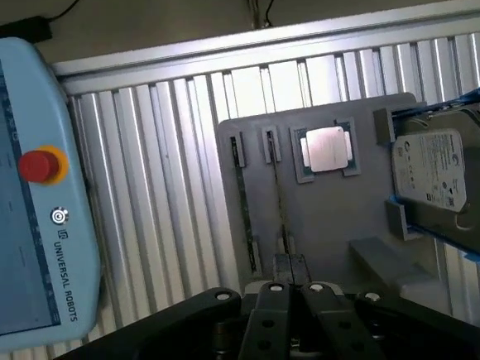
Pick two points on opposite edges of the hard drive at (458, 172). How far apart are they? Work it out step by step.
Actual size ≈ 10.3 cm
Opposite edges: (454, 105), (464, 249)
Size in pixels = √((464 − 454)² + (249 − 105)²) = 144 px
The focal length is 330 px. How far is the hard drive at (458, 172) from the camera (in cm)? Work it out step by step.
Distance from the camera = focal length × actual size ÷ size in pixels = 330 × 10.3 ÷ 144 = 23.6 cm
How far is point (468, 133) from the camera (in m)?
0.206
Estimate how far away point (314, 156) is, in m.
0.325
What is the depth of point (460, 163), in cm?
21.9
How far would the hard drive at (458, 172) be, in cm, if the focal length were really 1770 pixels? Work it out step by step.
Distance from the camera = focal length × actual size ÷ size in pixels = 1770 × 10.3 ÷ 144 = 126.6 cm
